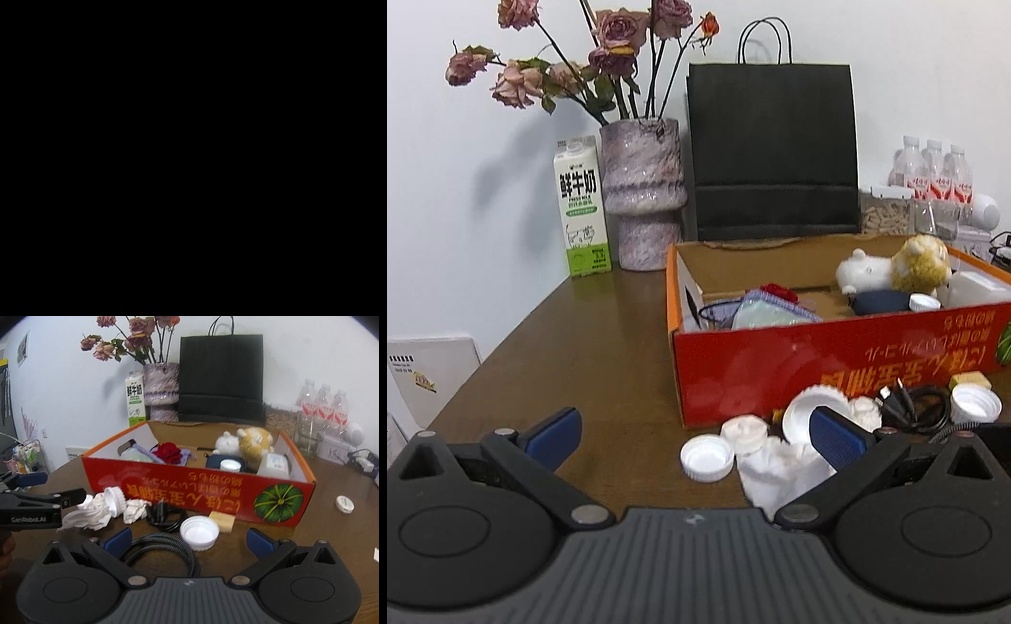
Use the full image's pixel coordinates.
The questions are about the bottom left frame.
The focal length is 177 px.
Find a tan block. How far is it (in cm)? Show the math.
Pixel: (224, 521)
Edge pixels: (211, 519), (233, 525)
Size in the image = √((233 − 211)² + (525 − 519)²) = 23 px
Actual size ≈ 2.7 cm
Depth = focal length × actual size ÷ size in the image = 177 × 2.7 ÷ 23 = 20.8 cm
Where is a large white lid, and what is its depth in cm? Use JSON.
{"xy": [199, 533], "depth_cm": 18.7}
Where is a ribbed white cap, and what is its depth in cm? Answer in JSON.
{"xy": [116, 499], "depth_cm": 21.2}
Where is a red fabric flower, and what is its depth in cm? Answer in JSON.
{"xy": [169, 452], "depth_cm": 33.8}
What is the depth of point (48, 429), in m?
1.058
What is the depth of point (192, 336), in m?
0.392
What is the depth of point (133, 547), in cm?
18.3
